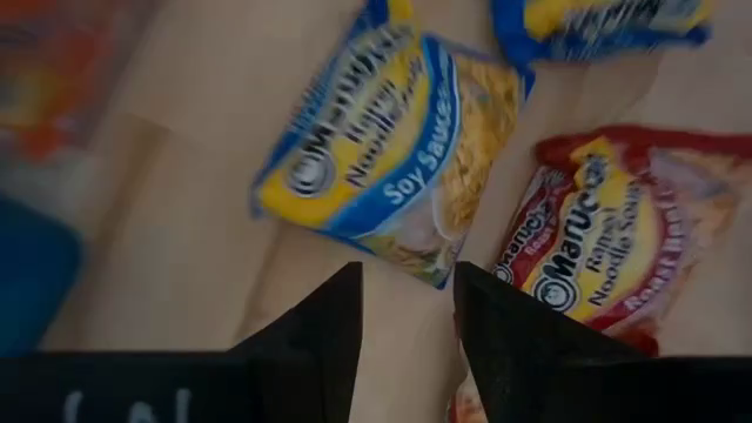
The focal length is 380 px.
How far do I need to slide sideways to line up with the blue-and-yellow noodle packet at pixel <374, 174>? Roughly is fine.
left by 12 mm
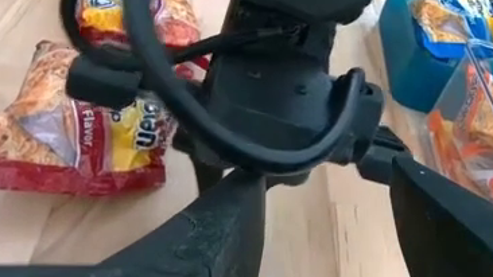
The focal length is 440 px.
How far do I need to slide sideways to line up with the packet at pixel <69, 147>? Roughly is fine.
left by 142 mm
